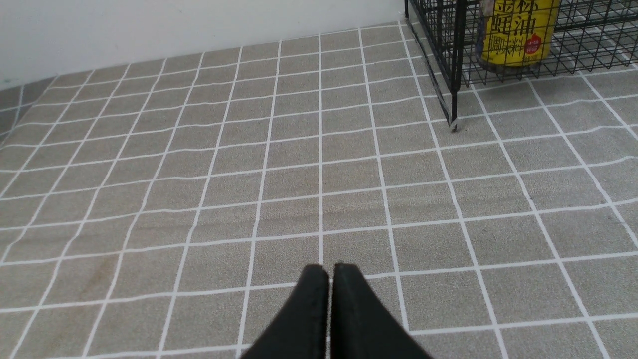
<question>i need the depth for the spot at (x=285, y=88)
(A) 0.083 meters (B) 0.150 meters (C) 0.486 meters (D) 0.270 meters</question>
<answer>C</answer>
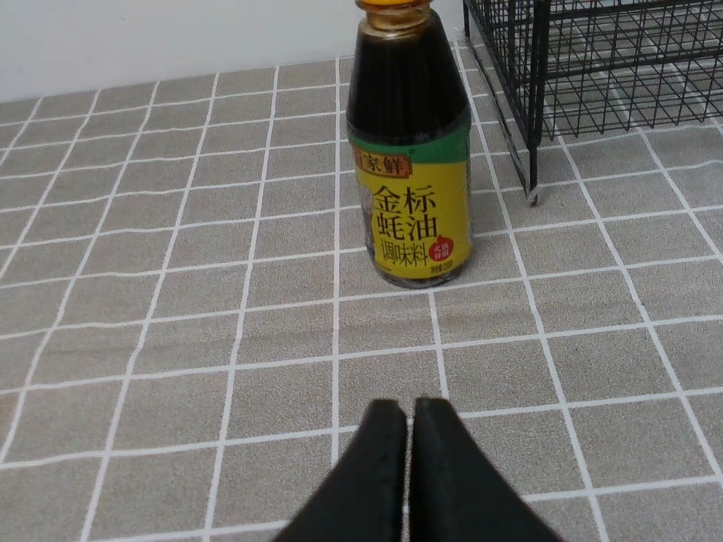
<question>i need the depth for the spot at (x=145, y=54)
(A) 0.565 meters (B) 0.273 meters (C) 0.064 meters (D) 0.132 meters</question>
<answer>A</answer>
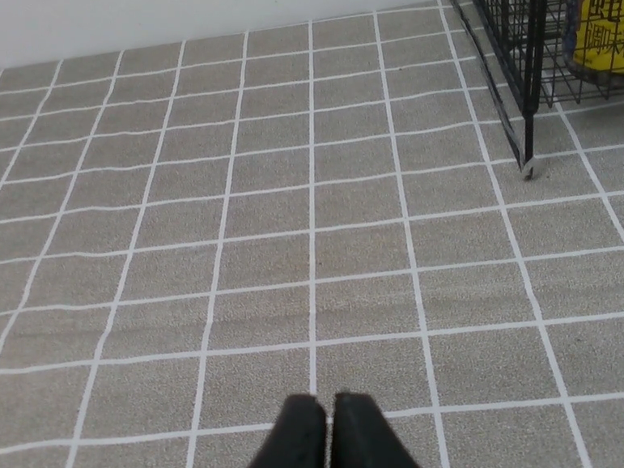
<question>i need the depth for the spot at (x=552, y=380)
(A) 0.508 meters (B) 0.294 meters (C) 0.880 meters</question>
<answer>B</answer>
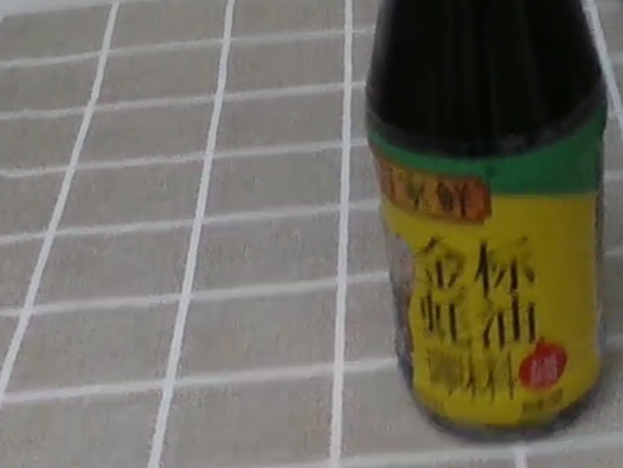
<question>i need the depth for the spot at (x=312, y=134)
(A) 0.122 meters (B) 0.492 meters (C) 0.245 meters</question>
<answer>B</answer>
